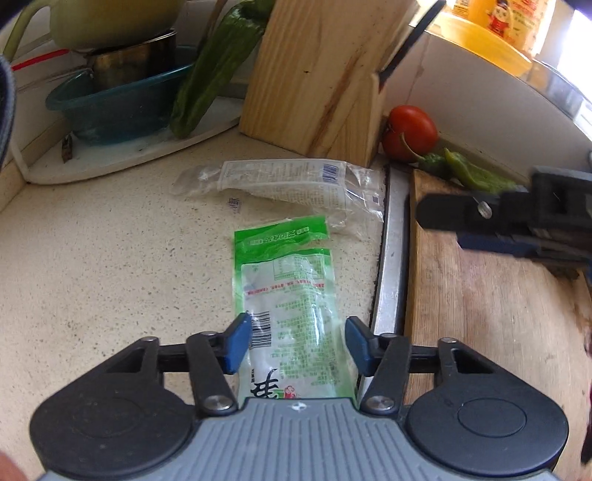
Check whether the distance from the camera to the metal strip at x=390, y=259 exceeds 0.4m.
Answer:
No.
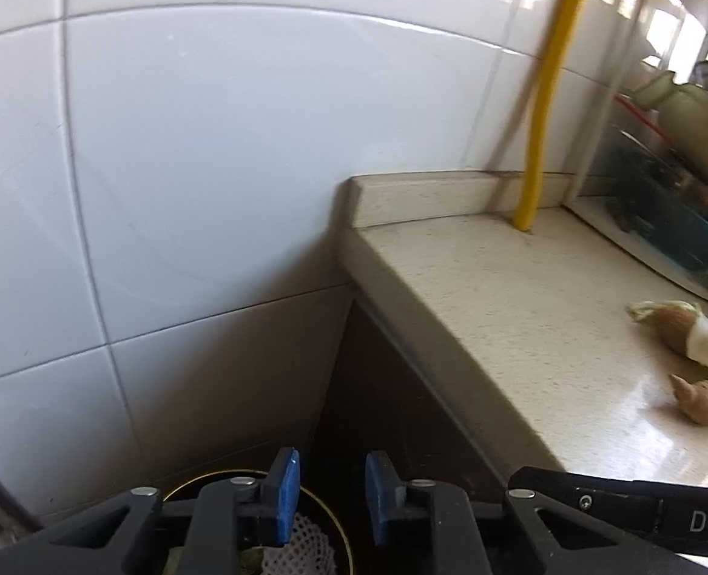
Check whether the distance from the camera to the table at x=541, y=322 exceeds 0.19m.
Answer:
Yes.
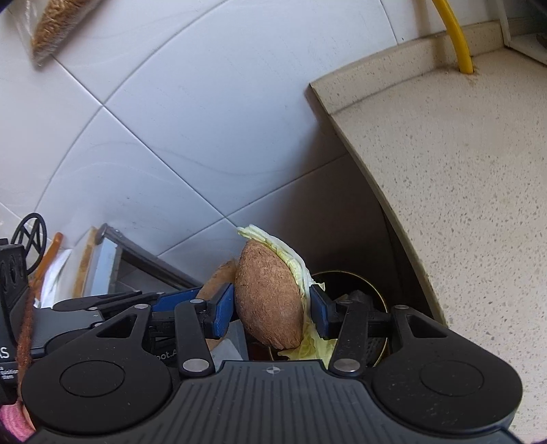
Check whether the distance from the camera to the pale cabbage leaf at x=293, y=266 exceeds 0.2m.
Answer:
No.
